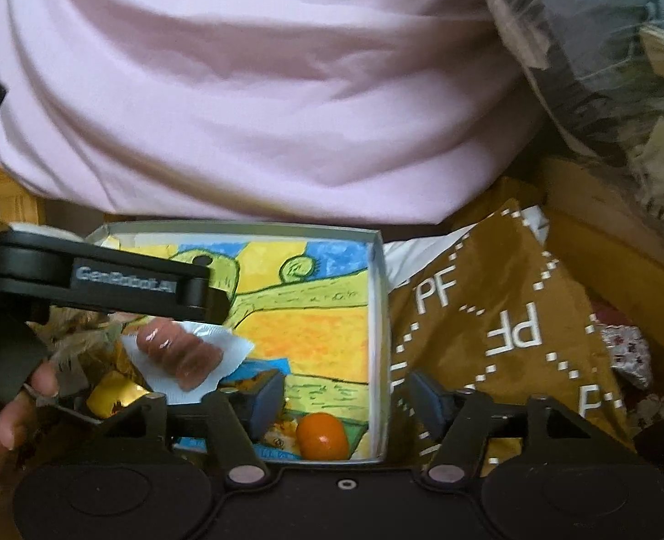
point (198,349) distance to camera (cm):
20.0
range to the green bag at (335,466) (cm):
No green bag visible.
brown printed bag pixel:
(503,326)
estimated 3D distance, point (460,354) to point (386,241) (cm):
21.1
